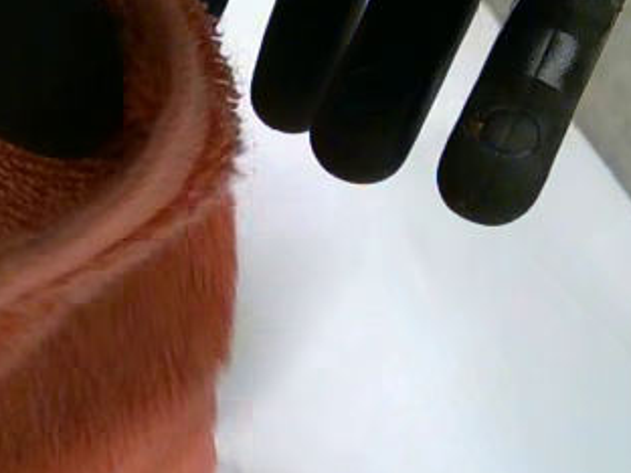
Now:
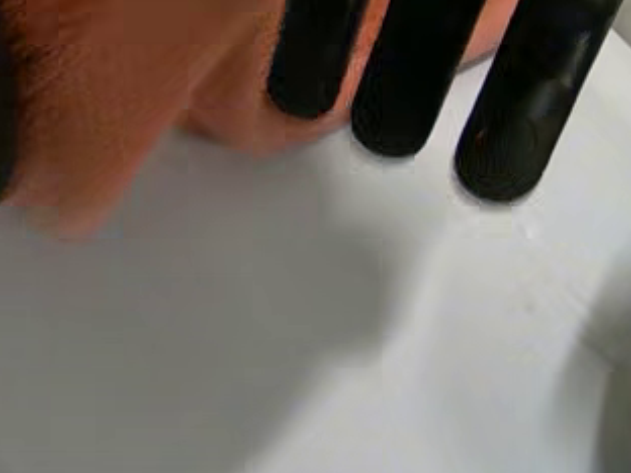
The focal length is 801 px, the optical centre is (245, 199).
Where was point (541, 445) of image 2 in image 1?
out of view
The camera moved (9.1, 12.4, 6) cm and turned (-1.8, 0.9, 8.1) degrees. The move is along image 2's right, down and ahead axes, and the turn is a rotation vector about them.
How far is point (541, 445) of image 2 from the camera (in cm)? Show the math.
In image 1: out of view, so can't triangulate
Depth: about 17.3 cm
